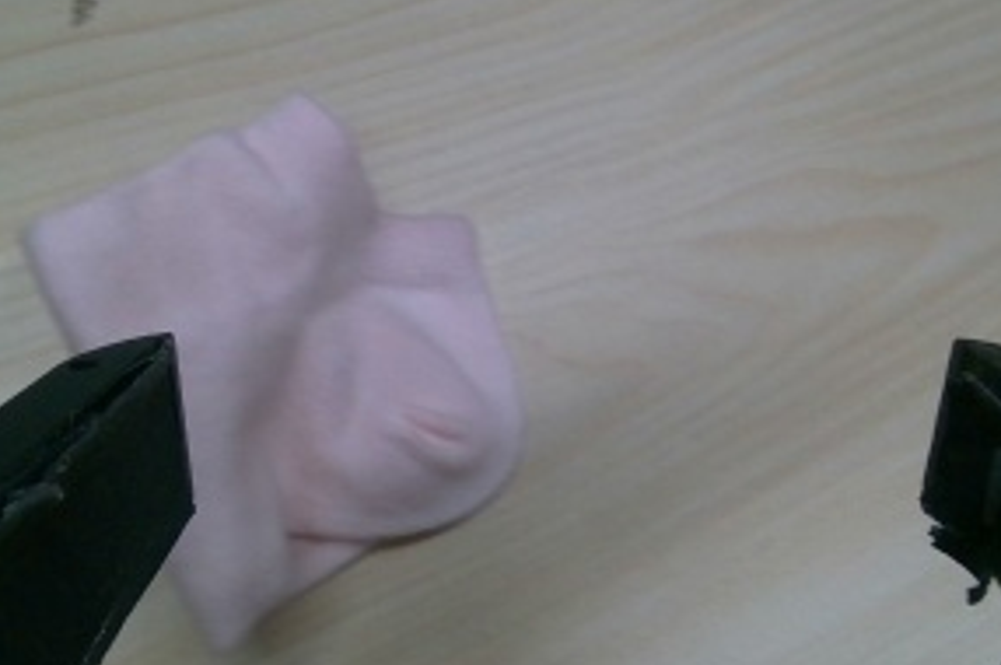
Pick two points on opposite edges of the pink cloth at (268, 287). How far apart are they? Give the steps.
Real size ≈ 8.7 cm
Opposite edges: (201, 141), (385, 538)
Size in the image = √((385 - 201)² + (538 - 141)²) = 438 px
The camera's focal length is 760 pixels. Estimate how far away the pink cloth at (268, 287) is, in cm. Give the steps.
Depth = focal length × real size / size in the image = 760 × 8.7 / 438 = 15.1 cm
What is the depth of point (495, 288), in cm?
18.5
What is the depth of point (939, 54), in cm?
22.6
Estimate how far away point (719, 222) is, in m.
0.198
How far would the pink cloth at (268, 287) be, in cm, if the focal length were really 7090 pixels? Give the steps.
Depth = focal length × real size / size in the image = 7090 × 8.7 / 438 = 140.8 cm
